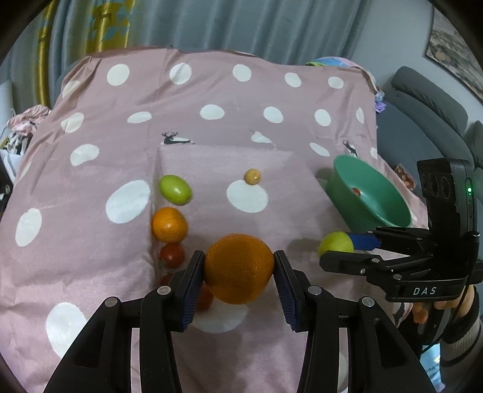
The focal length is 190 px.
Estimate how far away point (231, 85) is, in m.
0.49
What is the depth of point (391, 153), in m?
0.60
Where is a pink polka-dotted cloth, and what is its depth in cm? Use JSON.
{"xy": [135, 116], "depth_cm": 40.0}
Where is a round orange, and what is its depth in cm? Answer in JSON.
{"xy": [238, 262], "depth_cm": 9.5}
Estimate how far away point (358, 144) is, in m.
0.59
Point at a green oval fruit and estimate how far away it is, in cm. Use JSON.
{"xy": [173, 187], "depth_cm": 23.9}
